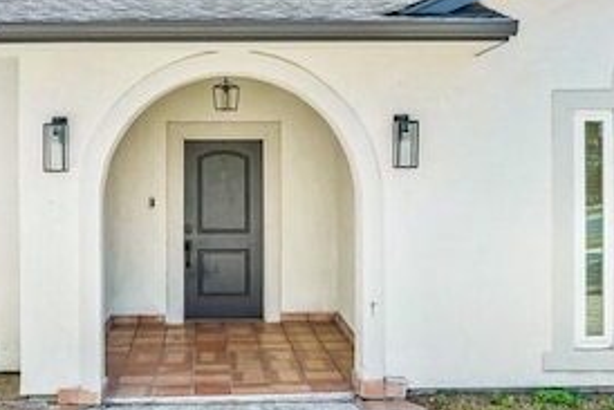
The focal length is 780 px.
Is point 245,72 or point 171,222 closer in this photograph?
point 245,72

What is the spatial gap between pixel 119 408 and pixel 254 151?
4723 millimetres

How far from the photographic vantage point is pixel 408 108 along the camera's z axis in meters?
7.78

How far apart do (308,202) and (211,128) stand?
1716 millimetres

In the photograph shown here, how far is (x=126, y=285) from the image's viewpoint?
1086 cm

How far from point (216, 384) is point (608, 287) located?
406cm

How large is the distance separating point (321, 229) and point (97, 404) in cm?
466

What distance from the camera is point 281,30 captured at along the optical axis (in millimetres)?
6777

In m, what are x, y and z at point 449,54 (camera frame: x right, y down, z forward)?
(1.35, -1.46, 7.75)

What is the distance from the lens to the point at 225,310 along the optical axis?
439 inches

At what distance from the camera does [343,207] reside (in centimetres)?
1064

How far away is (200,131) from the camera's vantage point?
35.7 ft

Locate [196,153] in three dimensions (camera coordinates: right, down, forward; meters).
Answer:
(-1.60, -0.73, 10.97)

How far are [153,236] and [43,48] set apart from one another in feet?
14.2

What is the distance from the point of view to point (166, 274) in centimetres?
1088

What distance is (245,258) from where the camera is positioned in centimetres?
1115

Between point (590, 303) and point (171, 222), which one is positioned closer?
point (590, 303)

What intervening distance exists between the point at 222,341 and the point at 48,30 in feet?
15.9

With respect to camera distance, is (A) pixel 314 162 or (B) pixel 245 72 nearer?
(B) pixel 245 72

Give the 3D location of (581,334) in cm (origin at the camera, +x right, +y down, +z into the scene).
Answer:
(269, 129, 813)

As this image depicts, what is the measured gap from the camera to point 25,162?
7.19m
